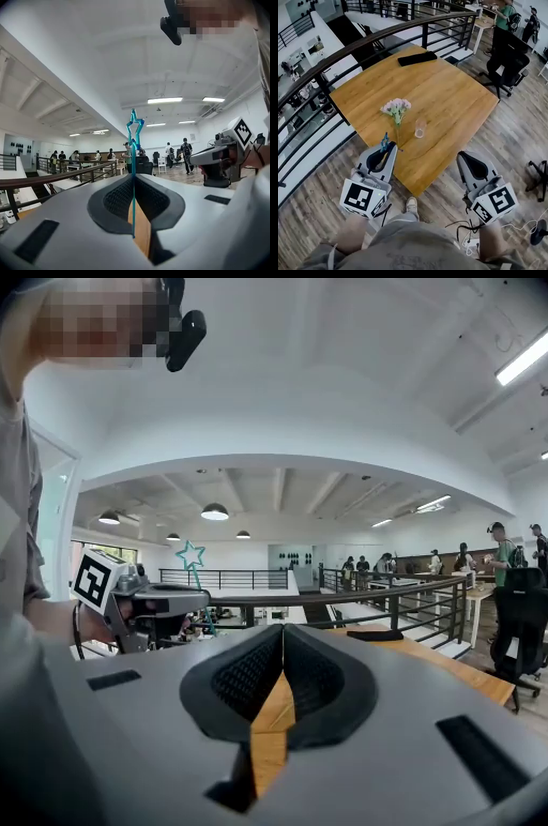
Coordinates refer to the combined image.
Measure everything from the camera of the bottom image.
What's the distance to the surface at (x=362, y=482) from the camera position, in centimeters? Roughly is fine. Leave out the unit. 370
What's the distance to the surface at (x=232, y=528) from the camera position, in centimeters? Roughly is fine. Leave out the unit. 618
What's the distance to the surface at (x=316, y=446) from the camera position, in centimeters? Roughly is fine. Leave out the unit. 117
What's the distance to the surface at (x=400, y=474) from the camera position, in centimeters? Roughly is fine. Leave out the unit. 122
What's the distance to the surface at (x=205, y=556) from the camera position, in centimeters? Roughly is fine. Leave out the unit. 624
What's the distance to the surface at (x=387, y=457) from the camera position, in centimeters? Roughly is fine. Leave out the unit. 118
